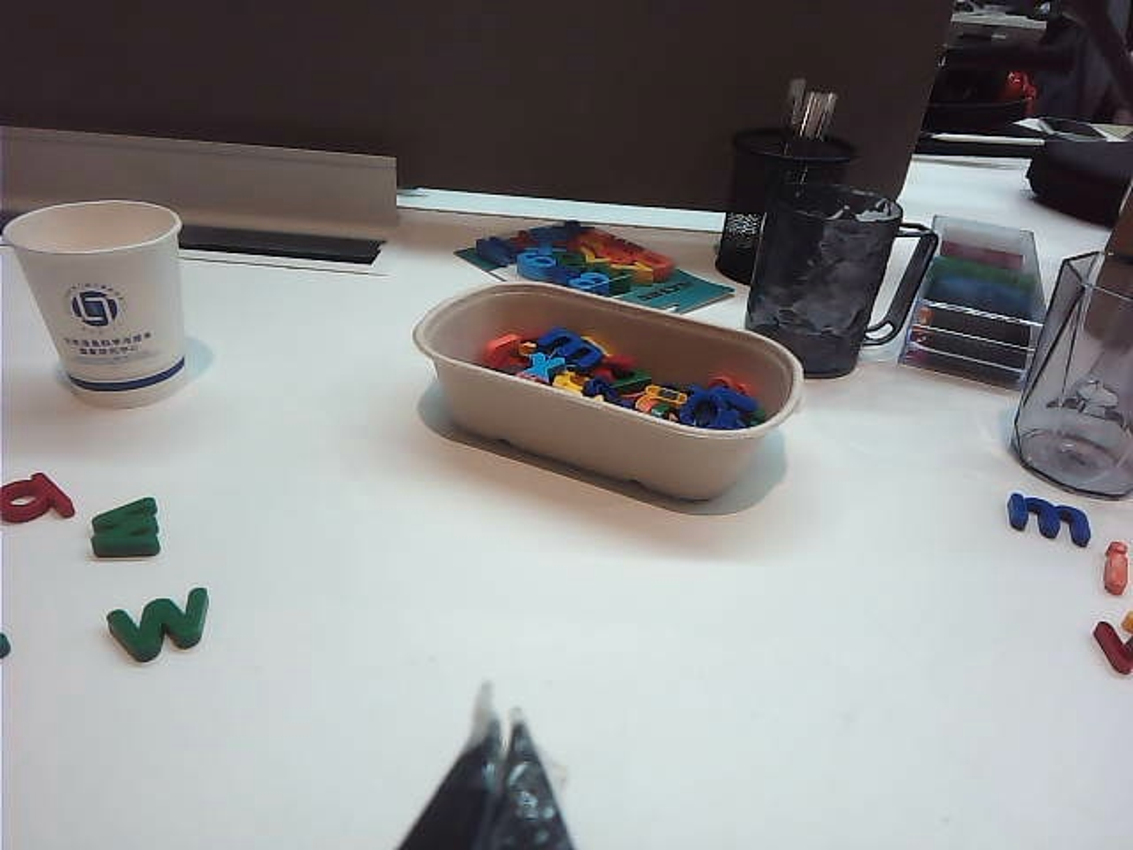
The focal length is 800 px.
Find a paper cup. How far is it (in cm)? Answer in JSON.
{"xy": [100, 264], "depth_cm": 35.9}
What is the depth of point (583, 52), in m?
0.624
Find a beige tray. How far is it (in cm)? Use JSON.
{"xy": [682, 461], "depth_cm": 34.9}
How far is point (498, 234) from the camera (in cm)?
66.5
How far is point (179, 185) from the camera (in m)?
0.649
